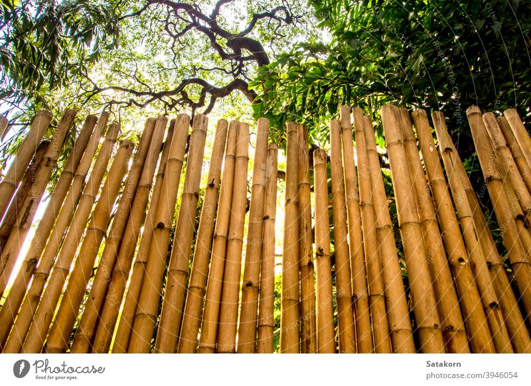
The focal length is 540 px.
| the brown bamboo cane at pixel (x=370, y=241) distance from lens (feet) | 8.4 |
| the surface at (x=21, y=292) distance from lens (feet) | 8.0 |
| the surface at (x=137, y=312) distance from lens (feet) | 7.9 |
